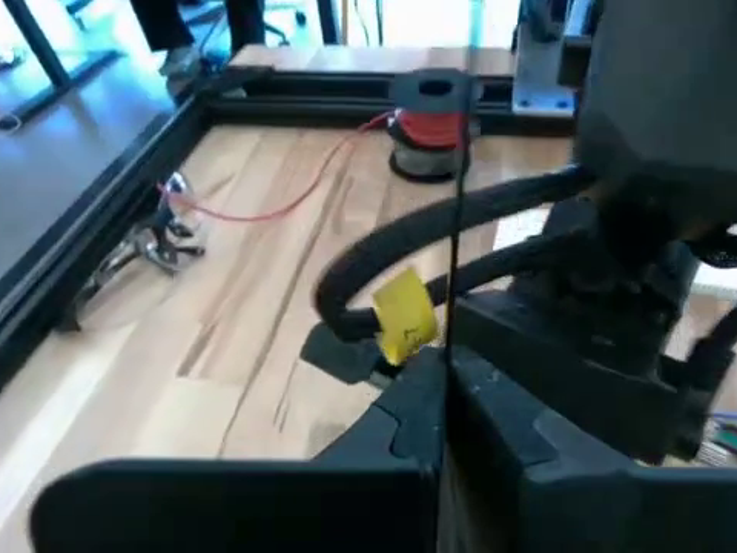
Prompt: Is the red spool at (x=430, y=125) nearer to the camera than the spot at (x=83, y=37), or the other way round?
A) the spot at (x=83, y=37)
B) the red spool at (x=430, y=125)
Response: B) the red spool at (x=430, y=125)

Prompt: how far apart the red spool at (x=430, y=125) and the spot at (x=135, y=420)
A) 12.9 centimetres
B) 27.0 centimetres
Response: B) 27.0 centimetres

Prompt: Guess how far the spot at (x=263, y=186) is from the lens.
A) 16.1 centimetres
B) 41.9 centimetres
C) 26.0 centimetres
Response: B) 41.9 centimetres

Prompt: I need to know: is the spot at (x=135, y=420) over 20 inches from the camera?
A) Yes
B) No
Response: B) No

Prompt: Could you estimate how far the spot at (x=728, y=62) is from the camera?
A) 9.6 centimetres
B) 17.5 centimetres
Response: A) 9.6 centimetres

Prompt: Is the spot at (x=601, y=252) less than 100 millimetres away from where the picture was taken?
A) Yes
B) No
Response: B) No

